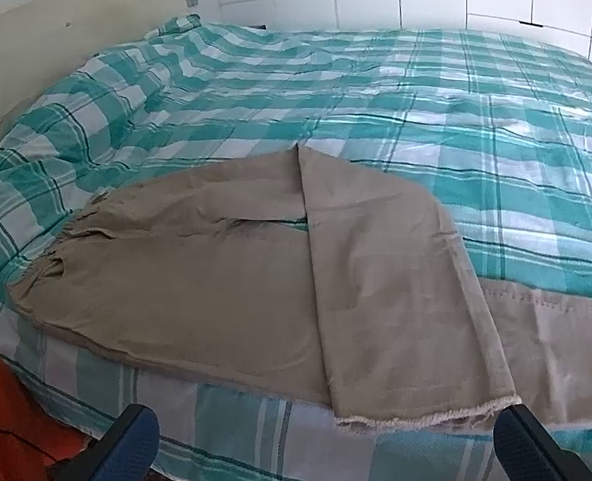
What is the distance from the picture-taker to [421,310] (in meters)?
0.357

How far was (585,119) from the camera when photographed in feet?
2.332

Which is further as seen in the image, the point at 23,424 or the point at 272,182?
the point at 272,182

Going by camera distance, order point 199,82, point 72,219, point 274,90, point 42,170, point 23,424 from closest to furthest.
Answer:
point 23,424 < point 72,219 < point 42,170 < point 274,90 < point 199,82

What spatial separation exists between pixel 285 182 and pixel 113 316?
324 mm

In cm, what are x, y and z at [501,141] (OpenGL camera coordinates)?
(37.0, 19.4, -65.2)

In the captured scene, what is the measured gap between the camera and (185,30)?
147.6cm

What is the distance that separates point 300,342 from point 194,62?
1237 millimetres

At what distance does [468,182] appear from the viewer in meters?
0.562

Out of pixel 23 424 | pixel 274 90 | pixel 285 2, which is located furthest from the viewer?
pixel 285 2

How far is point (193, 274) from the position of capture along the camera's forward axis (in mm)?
481

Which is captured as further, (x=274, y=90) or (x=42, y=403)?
(x=274, y=90)

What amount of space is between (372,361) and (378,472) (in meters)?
0.096

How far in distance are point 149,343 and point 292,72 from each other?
1.019m

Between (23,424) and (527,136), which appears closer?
(23,424)

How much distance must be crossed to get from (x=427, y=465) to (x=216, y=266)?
0.333 metres

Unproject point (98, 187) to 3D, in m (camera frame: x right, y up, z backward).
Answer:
(-0.430, 0.126, -0.791)

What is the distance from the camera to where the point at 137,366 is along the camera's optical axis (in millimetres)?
372

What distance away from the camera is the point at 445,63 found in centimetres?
106.4

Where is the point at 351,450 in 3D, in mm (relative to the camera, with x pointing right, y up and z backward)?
(44, -172, -294)

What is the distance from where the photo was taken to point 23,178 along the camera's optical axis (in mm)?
670

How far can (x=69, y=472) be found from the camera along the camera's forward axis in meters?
0.075

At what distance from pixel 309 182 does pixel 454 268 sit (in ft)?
0.830
